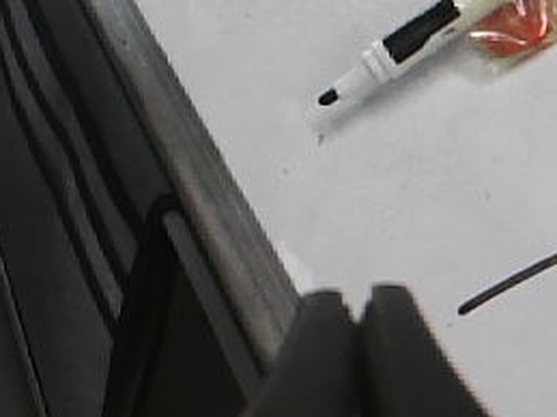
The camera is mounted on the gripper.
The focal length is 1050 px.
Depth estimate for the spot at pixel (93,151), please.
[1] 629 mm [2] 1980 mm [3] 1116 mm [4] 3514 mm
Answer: 1
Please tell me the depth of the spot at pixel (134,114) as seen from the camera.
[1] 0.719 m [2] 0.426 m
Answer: 2
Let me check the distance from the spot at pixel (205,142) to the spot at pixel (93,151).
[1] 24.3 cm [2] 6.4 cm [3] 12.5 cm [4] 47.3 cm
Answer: 1
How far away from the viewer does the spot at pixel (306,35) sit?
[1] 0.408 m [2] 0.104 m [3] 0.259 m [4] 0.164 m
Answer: 1
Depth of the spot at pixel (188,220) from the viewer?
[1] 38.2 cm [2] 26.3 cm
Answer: 1
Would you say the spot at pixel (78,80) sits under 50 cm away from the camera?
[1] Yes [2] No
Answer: 2
